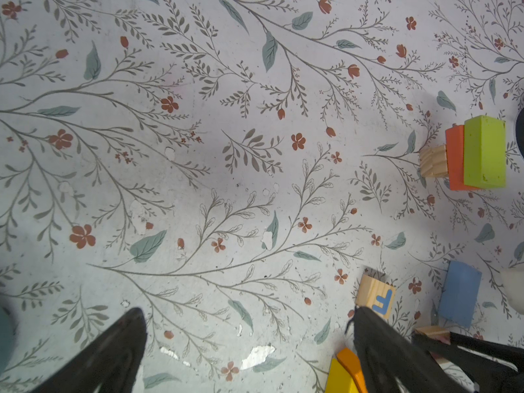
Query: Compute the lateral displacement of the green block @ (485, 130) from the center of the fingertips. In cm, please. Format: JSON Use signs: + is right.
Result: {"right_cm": 21.7}
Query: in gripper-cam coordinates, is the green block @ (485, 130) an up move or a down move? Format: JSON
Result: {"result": "up"}
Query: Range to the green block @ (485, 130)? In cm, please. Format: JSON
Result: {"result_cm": 20.4}
